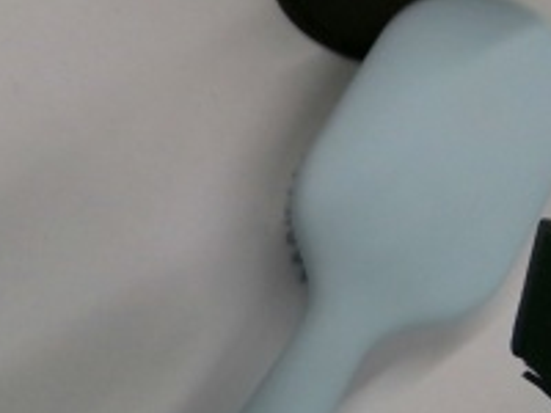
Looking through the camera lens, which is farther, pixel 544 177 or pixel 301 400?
pixel 544 177

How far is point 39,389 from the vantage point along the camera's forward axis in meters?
0.176

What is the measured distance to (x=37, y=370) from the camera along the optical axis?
17.8cm

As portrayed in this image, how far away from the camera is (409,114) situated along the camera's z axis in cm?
19.8

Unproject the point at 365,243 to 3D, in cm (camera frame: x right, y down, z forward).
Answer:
(2.6, 1.1, 18.3)

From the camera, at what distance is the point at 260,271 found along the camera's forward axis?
8.21 inches

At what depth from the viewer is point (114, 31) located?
0.229m

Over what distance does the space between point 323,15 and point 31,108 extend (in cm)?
11.7

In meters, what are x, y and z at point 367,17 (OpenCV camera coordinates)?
(0.033, -0.071, 0.237)

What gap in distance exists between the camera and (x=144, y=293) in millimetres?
196

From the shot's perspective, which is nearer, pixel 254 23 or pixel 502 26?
pixel 502 26

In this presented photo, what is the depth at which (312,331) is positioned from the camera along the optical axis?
0.176m

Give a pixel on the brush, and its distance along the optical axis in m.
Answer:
[417, 227], 0.185 m

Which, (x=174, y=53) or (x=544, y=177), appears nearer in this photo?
(x=544, y=177)

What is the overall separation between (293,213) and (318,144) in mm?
24

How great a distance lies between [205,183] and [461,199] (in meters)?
0.085

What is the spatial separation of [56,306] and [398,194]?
0.373 feet

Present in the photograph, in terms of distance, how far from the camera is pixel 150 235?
20.3 cm
